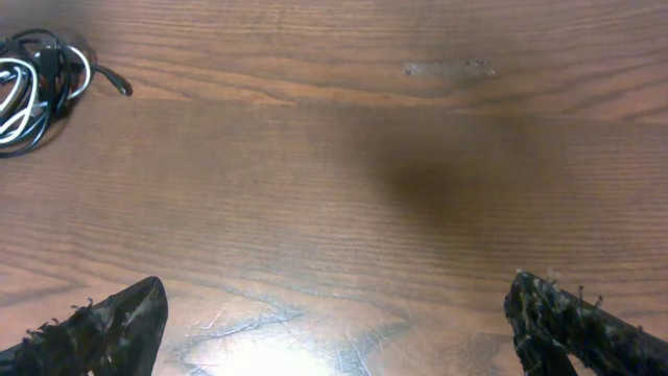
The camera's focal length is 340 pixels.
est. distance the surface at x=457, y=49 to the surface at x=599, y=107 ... 13 cm.
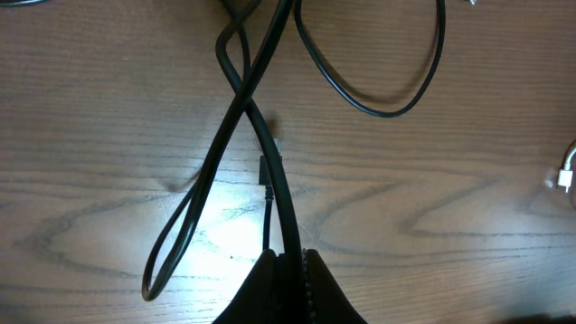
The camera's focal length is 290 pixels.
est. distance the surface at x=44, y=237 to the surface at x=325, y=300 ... 24 cm.
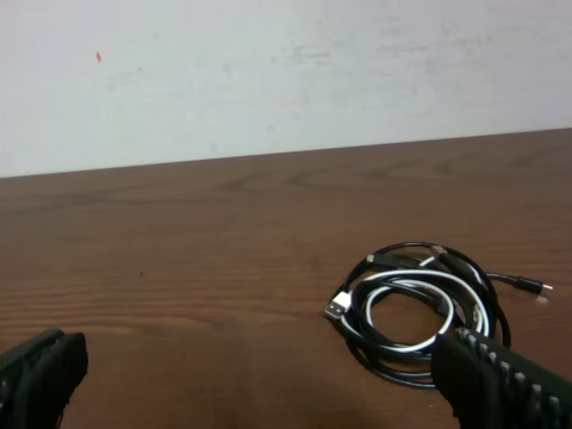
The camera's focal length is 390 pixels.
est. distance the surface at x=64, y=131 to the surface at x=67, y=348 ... 59 cm.
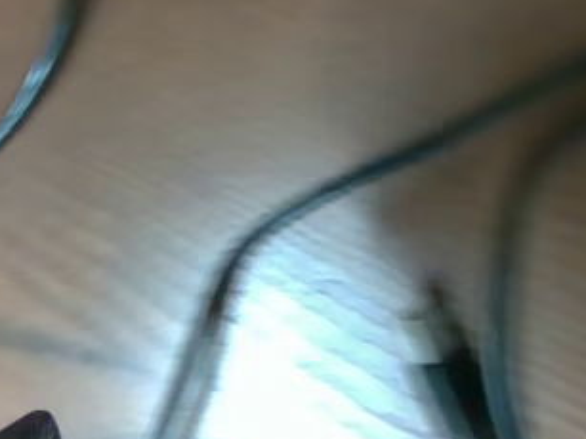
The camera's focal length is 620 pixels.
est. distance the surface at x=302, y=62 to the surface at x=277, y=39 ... 1 cm.
